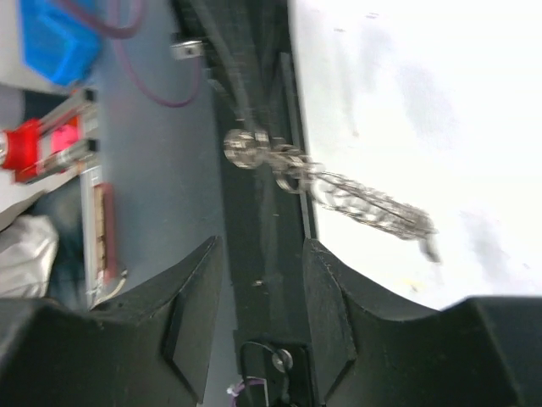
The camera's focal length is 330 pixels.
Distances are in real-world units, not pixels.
[request] Distance of the spot at pixel (x=257, y=361) relative to the spot at pixel (x=26, y=231)?
[reply] Approx. 83.9 centimetres.
[request] Estimate the distance from the camera to the spot at pixel (x=257, y=361).
[reply] Approx. 46.7 centimetres.
[request] how far is it the spot at pixel (x=274, y=19) to the spot at pixel (x=161, y=193)
[reply] Approx. 47.2 centimetres.
[request] camera distance: the spot at pixel (x=274, y=19) less than the spot at pixel (x=26, y=231)?
[reply] Yes.
[request] Now determine: the spot at pixel (x=289, y=366) or the spot at pixel (x=129, y=162), which is farther from the camera?
[reply] The spot at pixel (x=129, y=162).
